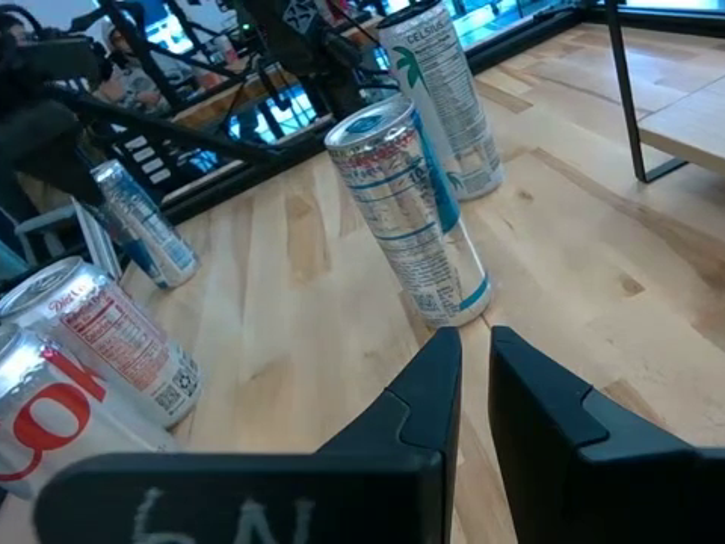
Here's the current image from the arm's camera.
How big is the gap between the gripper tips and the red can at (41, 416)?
21.5 centimetres
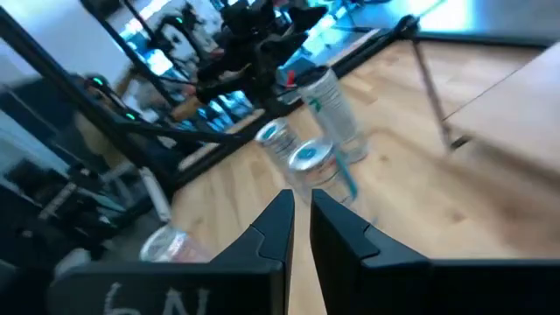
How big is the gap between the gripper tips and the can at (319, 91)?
31.3 centimetres
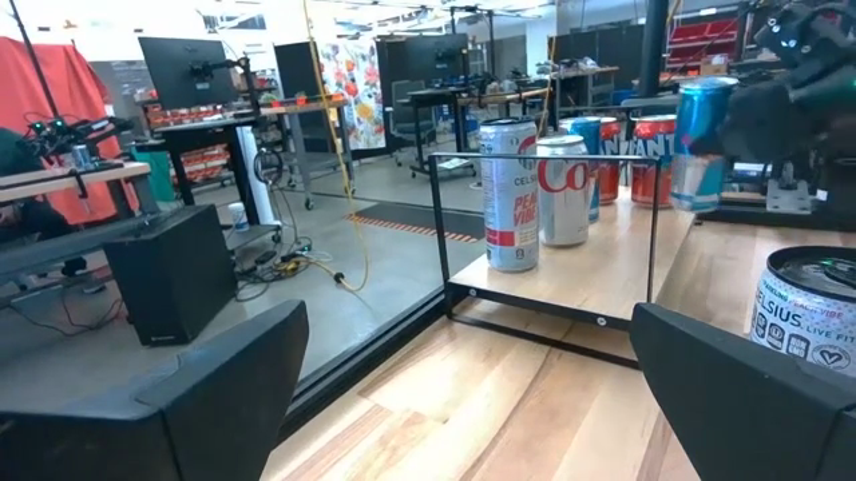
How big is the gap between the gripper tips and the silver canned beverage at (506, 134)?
35.1 centimetres
